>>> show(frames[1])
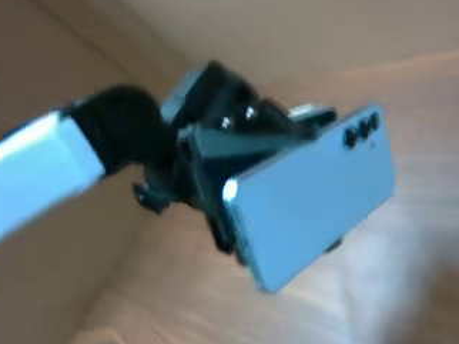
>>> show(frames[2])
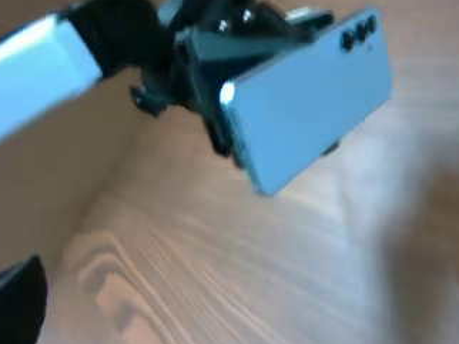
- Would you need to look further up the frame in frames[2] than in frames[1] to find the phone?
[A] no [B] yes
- [B] yes
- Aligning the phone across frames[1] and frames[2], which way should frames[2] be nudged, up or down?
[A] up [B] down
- [B] down
